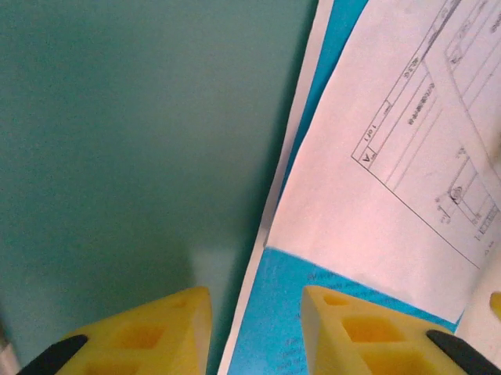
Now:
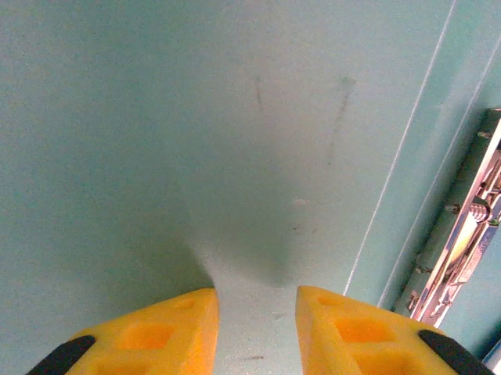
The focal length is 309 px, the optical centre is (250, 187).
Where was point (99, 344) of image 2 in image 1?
on the gripper
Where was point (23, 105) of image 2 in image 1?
out of view
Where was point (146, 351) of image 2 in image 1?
on the gripper
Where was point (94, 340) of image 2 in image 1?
on the gripper
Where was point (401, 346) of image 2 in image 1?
on the gripper
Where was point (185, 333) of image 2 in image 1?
on the gripper
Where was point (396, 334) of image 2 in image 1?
on the gripper
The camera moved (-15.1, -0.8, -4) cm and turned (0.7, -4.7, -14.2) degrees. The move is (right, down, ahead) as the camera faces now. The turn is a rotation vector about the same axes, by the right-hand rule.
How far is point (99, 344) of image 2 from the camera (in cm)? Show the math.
In image 1: it moves with the camera, so can't triangulate
Depth by eye ≈ 6.1 cm
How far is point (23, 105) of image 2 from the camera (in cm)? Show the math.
In image 1: out of view, so can't triangulate
Depth by eye ≈ 5.5 cm
